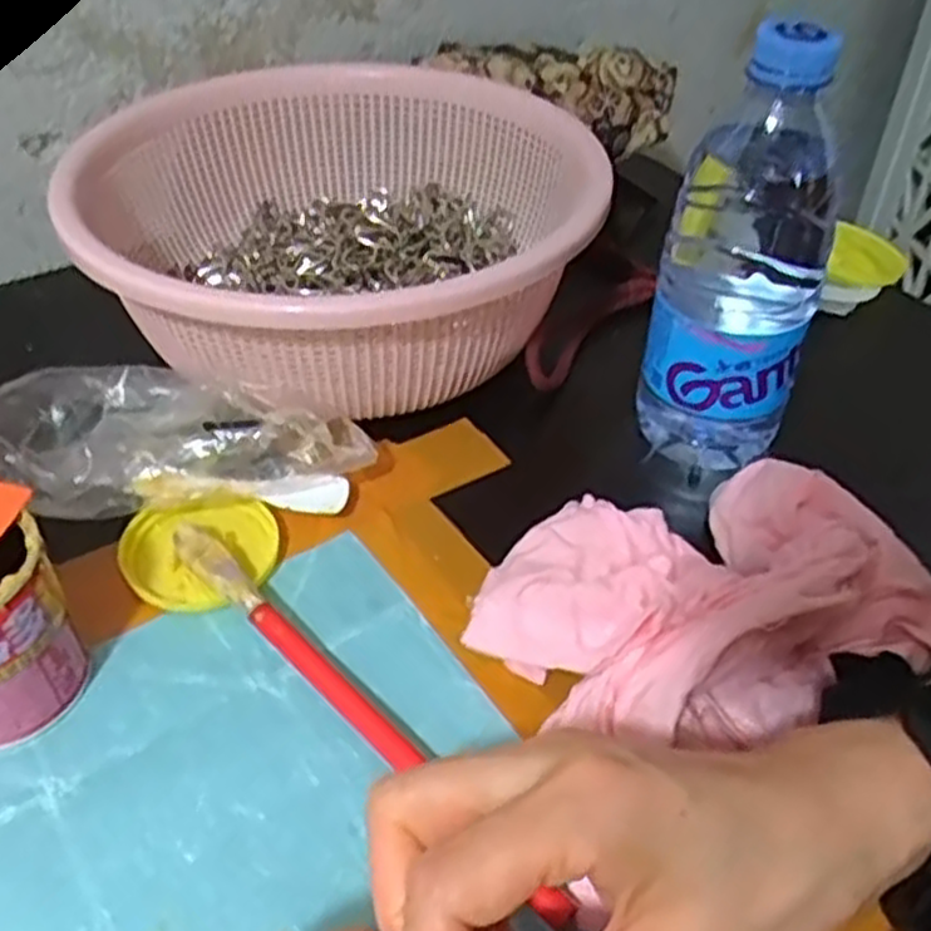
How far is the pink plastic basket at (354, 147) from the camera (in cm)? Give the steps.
Opposite edges: (58, 161), (551, 303)
True size ~ 28.5 cm
Apparent size = sqrt((551 - 58)**2 + (303 - 161)**2) = 513 px
Focal length ~ 910 px
Distance = focal length * true size / apparent size = 910 * 28.5 / 513 = 50.6 cm
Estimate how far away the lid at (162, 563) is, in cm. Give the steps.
Opposite edges: (117, 555), (279, 555)
True size ~ 7.1 cm
Apparent size = 279 - 117 = 162 px
Distance = focal length * true size / apparent size = 910 * 7.1 / 162 = 39.9 cm
